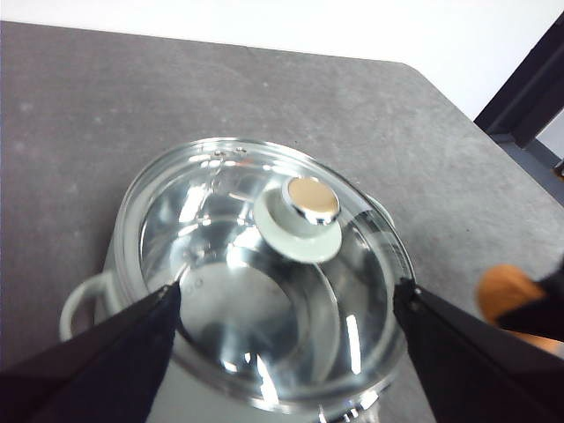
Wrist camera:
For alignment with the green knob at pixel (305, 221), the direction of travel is right.
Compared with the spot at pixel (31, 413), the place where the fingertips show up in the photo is higher.
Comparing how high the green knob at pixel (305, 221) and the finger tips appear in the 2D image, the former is higher.
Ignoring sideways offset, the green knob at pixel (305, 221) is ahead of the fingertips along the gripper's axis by 13.1 centimetres.
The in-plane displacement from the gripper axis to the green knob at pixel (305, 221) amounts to 1.1 centimetres right and 2.7 centimetres down.
